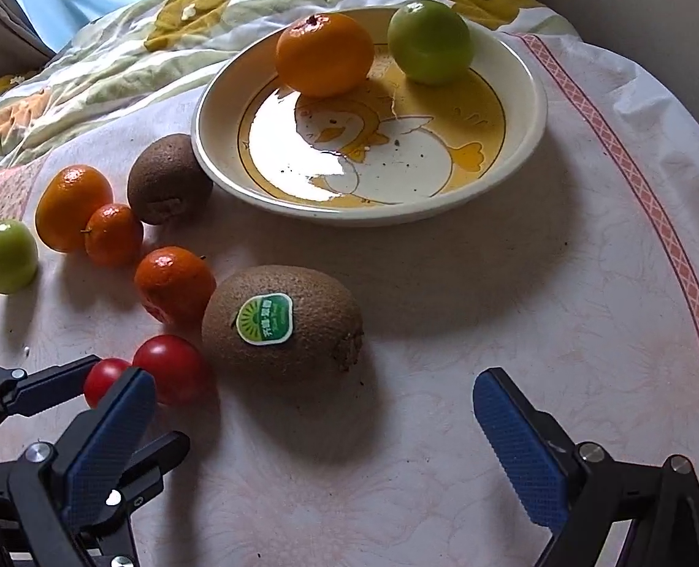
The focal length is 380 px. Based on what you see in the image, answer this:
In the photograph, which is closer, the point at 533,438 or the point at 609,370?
the point at 533,438

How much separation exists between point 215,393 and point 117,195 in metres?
0.165

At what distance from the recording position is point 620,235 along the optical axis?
158mm

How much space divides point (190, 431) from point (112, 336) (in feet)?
0.239

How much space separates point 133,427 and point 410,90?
0.744ft

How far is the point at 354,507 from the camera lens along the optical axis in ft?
0.414

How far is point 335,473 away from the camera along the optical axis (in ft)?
0.437

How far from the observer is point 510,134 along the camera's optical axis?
0.176m

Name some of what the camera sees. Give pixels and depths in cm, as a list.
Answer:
- cream duck plate (522, 73): 17.4 cm
- quilted bed (166, 30): 67.9 cm
- green fruit (430, 40): 17.7 cm
- stickered kiwi (282, 322): 12.3 cm
- round table (528, 311): 15.0 cm

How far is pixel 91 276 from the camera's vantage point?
191 mm

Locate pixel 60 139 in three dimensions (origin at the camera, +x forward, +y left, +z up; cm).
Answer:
(60.4, 63.4, 31.5)

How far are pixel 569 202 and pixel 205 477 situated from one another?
0.218m

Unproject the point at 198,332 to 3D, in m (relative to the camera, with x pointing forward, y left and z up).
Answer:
(0.166, 0.070, -0.024)

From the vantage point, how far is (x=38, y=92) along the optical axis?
707 millimetres

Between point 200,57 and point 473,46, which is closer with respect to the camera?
point 473,46

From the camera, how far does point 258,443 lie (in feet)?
0.464

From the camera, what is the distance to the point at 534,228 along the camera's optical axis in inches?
6.57

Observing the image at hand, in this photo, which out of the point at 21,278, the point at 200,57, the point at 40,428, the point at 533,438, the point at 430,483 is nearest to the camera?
the point at 533,438
